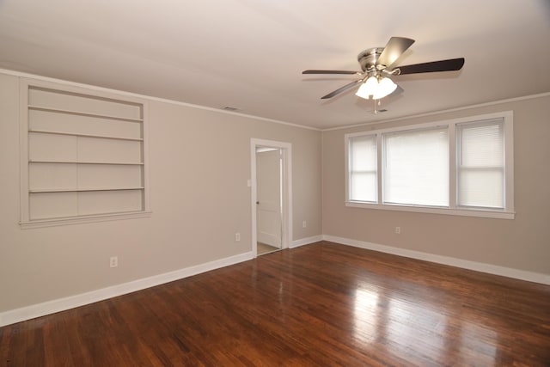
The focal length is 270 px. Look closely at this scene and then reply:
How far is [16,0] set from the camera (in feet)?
5.37

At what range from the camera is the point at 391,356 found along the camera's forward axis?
2148mm

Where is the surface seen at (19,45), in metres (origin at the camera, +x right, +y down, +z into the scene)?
(-2.04, -1.10, 2.18)

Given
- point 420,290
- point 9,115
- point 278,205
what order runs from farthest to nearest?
point 278,205 > point 420,290 > point 9,115

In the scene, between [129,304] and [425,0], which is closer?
[425,0]

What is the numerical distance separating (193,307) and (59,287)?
145 centimetres

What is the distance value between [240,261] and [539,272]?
13.7ft

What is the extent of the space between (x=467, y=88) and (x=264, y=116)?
2.89 m

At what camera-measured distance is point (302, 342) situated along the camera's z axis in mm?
2336

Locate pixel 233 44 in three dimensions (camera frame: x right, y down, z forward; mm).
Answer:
(-331, -1107, 2172)

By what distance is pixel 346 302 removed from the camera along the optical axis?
3051mm

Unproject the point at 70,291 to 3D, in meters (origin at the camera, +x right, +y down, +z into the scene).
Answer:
(-2.25, 1.19, 3.01)

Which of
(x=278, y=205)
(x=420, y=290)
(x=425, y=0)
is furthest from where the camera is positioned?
(x=278, y=205)

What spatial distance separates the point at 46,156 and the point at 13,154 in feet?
0.92

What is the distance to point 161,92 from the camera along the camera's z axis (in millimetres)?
3396

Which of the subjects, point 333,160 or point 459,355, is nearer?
point 459,355

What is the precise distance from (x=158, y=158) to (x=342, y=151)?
3626 millimetres

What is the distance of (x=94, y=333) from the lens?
2.52 m

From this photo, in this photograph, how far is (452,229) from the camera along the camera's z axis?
431 cm

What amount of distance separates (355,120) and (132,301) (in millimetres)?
4472

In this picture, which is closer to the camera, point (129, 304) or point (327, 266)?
point (129, 304)

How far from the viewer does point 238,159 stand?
14.9 ft

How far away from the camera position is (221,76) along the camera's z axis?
2838 mm
